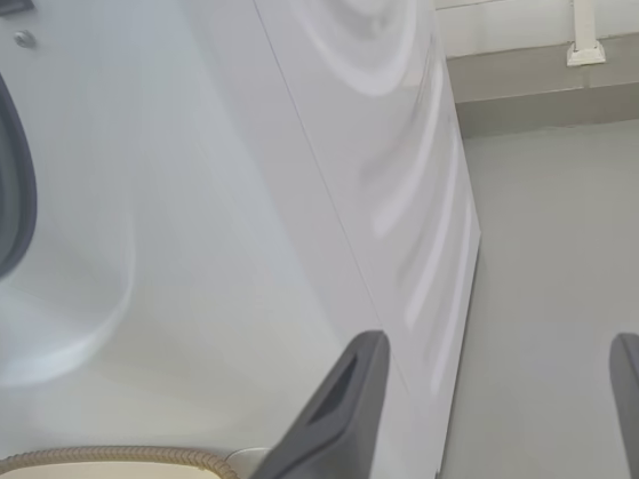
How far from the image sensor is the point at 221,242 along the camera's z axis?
0.321m

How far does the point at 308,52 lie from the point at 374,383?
0.276 m

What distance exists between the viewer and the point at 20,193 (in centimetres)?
37.9

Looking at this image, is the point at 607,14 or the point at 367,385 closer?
the point at 367,385

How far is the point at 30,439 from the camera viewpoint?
54.5cm

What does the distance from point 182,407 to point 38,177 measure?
7.12 inches

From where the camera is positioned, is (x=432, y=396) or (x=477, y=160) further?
(x=477, y=160)

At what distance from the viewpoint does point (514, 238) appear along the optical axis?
2.487 feet

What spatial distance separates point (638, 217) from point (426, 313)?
1.310 ft

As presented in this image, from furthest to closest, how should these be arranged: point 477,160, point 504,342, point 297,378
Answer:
point 477,160 > point 504,342 > point 297,378

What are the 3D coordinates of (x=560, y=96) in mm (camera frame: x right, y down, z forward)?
(418, -259, 954)

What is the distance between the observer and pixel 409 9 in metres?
0.518

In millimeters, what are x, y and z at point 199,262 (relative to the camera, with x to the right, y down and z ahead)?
(-62, 14, 336)

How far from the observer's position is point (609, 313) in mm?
585

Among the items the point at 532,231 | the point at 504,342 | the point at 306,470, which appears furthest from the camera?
the point at 532,231

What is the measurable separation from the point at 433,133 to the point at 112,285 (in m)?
0.329

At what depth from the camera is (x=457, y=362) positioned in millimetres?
600

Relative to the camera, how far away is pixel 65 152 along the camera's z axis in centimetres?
34.4

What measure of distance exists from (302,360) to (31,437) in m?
0.304

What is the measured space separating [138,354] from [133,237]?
0.347 ft

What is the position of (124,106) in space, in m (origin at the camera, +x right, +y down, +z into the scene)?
(-0.083, -0.058, 0.292)

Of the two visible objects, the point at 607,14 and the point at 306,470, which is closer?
the point at 306,470

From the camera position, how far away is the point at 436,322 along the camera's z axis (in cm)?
53.4
